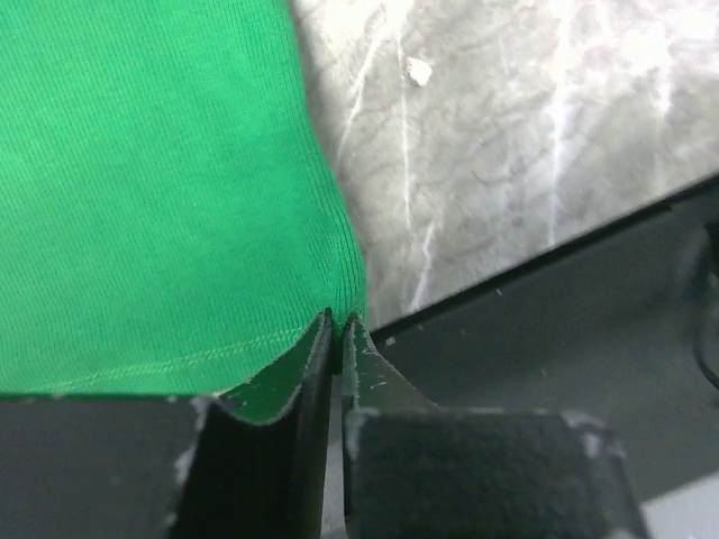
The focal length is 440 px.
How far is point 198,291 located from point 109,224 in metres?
0.035

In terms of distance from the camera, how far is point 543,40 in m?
0.137

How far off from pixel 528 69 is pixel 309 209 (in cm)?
8.3

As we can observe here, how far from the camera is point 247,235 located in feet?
0.476

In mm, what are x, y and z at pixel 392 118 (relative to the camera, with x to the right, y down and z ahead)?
(11, -50, 141)

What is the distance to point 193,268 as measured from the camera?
0.147 m

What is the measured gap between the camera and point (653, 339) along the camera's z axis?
0.536 feet

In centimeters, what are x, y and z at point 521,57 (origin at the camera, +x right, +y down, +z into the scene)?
(5.2, -6.8, 13.8)

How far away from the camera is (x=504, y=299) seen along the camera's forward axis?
0.157 metres

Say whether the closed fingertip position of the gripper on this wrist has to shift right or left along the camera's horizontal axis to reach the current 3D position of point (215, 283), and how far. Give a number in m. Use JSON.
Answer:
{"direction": "left", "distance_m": 0.042}

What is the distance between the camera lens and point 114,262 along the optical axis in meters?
0.144

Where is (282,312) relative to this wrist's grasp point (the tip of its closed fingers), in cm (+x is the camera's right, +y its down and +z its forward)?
(-2.0, -0.4, 0.2)

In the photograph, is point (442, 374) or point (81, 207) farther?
point (442, 374)

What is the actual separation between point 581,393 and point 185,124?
170 millimetres

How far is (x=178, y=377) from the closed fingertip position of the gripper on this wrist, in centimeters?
6.1

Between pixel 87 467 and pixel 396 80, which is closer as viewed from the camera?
pixel 87 467

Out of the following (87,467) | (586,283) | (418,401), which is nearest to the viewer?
(87,467)

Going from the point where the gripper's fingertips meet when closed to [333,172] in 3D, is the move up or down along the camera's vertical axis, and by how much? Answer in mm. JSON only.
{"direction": "up", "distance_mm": 51}

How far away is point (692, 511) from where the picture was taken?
7.36 inches

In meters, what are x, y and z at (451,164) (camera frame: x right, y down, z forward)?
(0.031, -0.036, 0.146)

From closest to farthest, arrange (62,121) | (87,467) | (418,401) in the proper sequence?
(87,467), (418,401), (62,121)

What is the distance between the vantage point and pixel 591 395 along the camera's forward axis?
6.61 inches

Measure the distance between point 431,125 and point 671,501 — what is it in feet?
0.611

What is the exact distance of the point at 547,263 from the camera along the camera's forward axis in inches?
6.16

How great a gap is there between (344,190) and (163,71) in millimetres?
65

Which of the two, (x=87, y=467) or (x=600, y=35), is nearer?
(x=87, y=467)

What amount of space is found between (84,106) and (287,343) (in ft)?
0.319
